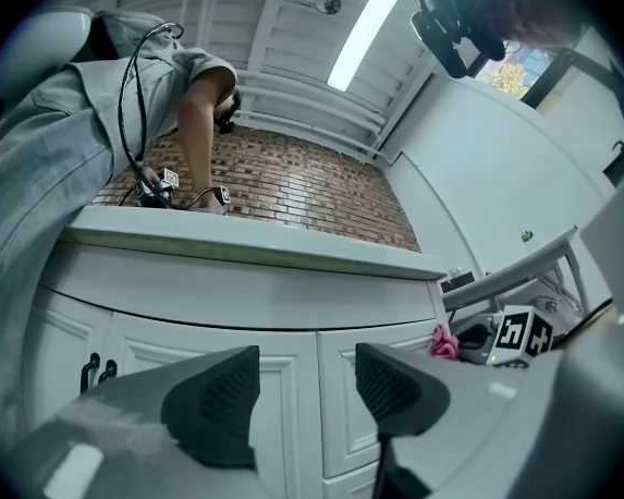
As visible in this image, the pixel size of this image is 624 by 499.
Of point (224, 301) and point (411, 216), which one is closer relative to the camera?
point (224, 301)

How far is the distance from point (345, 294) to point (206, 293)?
20.3 centimetres

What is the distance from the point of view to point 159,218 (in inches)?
6.58

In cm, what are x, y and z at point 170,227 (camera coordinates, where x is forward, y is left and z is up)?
(16.8, 17.9, 3.1)

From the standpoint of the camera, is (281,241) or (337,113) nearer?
(281,241)

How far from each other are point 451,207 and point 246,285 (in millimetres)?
1501

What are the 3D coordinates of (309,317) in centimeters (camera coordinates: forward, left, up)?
(21.6, 0.3, -9.4)

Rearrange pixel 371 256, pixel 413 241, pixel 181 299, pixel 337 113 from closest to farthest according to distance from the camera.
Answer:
1. pixel 181 299
2. pixel 371 256
3. pixel 413 241
4. pixel 337 113

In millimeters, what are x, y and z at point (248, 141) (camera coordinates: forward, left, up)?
(1236, 535, 949)

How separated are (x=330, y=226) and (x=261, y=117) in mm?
1410

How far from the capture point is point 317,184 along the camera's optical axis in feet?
3.924

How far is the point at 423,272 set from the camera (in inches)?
12.37

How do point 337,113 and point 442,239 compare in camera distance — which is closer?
point 442,239

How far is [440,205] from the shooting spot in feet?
3.772

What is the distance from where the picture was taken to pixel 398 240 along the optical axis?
121.4 cm

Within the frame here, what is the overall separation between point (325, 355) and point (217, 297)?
161mm

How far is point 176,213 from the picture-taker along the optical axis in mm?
181

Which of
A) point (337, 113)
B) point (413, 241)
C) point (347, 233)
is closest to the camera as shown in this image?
point (347, 233)

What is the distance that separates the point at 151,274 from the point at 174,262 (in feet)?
0.119

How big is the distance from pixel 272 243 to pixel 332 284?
0.115 metres

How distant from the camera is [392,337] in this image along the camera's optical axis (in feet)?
0.794

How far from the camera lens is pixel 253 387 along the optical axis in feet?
0.238

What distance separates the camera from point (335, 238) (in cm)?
25.7
